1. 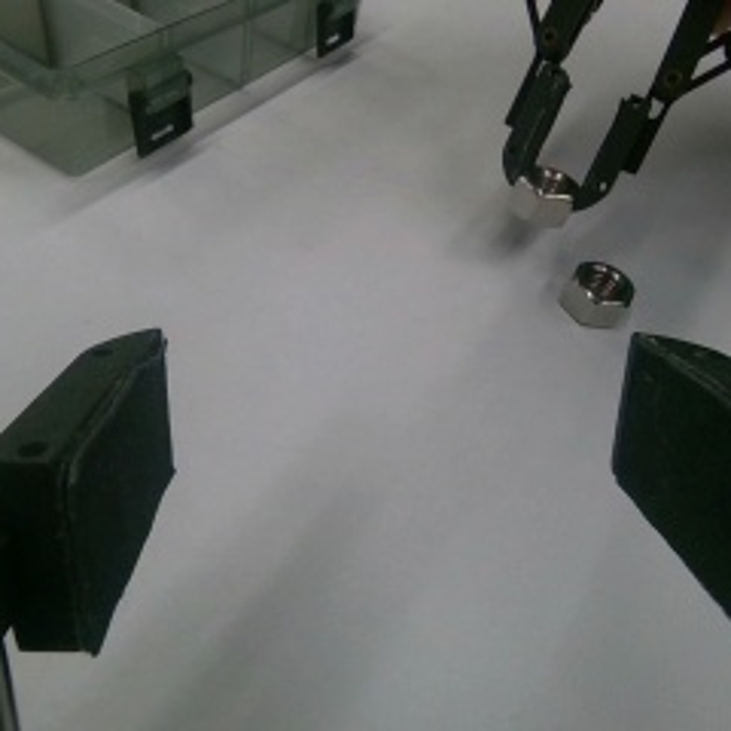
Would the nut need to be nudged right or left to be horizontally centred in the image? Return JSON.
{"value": "left"}
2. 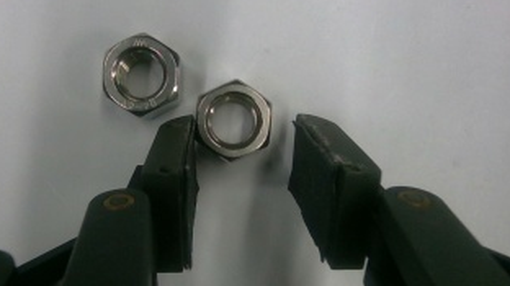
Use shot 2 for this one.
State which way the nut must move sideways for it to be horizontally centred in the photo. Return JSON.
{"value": "right"}
